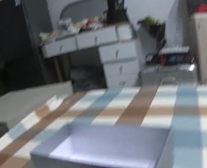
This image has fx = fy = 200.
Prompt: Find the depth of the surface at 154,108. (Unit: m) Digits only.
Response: 0.480

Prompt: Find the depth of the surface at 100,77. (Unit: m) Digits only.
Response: 2.130

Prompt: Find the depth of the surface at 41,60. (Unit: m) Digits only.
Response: 2.070

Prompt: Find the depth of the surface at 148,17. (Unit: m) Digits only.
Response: 1.795

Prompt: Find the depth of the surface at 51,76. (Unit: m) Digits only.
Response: 2.196

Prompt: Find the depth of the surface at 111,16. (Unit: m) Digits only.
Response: 1.790

